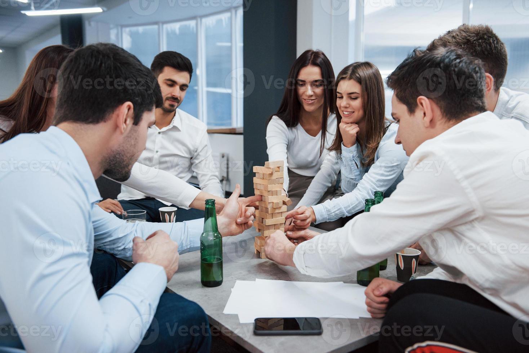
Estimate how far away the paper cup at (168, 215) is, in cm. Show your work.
Edges: (158, 210), (177, 210)
Physical size across the view ≈ 8.5 cm
Size in pixels = 177 - 158 = 19 px
Focal length ≈ 400 px
Depth = focal length × physical size / size in pixels = 400 × 8.5 / 19 = 178.9 cm
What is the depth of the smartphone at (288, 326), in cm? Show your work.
Edges: (253, 327), (322, 326)
Physical size across the view ≈ 18.7 cm
Size in pixels = √((322 - 253)² + (327 - 326)²) = 69 px
Depth = focal length × physical size / size in pixels = 400 × 18.7 / 69 = 108.4 cm
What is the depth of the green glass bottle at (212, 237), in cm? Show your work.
Edges: (210, 198), (212, 287)
Physical size across the view ≈ 32.0 cm
Size in pixels = √((212 - 210)² + (287 - 198)²) = 89 px
Depth = focal length × physical size / size in pixels = 400 × 32.0 / 89 = 143.8 cm
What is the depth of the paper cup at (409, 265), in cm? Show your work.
Edges: (407, 247), (407, 281)
Physical size across the view ≈ 11.8 cm
Size in pixels = 281 - 247 = 34 px
Depth = focal length × physical size / size in pixels = 400 × 11.8 / 34 = 138.8 cm
